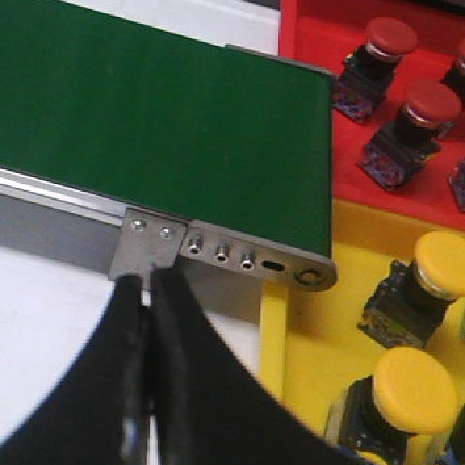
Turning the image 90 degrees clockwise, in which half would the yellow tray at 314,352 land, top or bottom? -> Bottom
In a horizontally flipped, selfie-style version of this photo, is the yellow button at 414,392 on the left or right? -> Left
